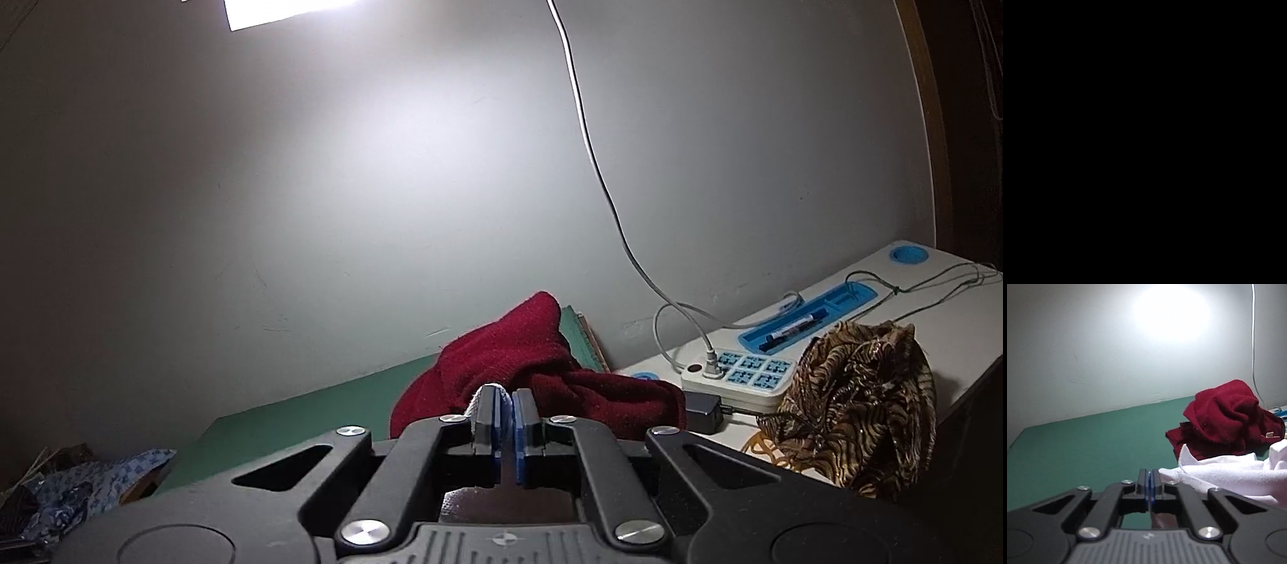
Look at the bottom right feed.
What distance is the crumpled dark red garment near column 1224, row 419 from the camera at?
Approx. 44.2 cm.
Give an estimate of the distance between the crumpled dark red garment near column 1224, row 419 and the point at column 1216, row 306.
Approx. 54.2 cm.
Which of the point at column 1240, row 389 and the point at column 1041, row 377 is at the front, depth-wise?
The point at column 1240, row 389.
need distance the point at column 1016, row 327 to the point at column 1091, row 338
Approx. 29.4 cm.
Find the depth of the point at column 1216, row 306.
Approx. 69.5 cm.
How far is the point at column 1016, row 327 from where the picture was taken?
Approx. 57.5 cm.
